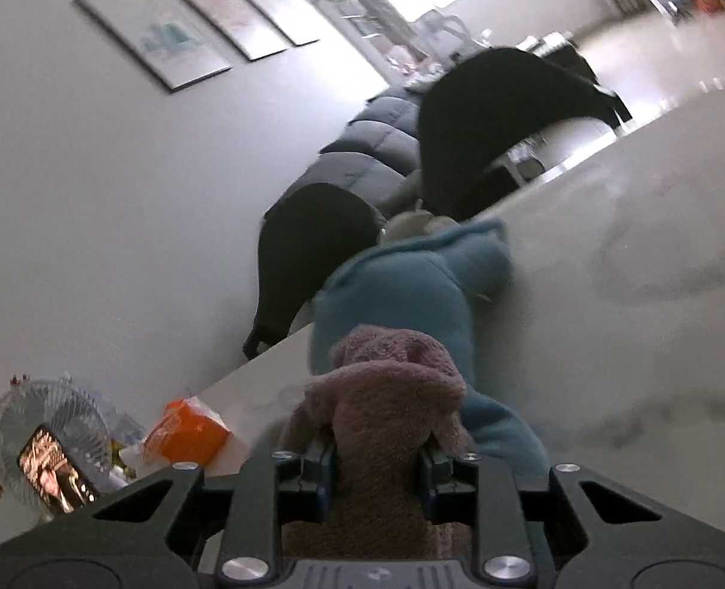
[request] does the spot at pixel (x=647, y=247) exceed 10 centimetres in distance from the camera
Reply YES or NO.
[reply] YES
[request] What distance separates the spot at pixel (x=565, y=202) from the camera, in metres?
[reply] 0.370 metres
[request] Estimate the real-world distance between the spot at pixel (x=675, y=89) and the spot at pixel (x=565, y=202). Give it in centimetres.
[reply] 231.5 centimetres
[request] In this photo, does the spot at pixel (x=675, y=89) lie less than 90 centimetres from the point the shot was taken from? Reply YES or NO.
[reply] NO
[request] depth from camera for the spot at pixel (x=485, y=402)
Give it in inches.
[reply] 8.4 inches
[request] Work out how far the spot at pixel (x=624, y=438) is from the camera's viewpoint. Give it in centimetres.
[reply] 17.7 centimetres
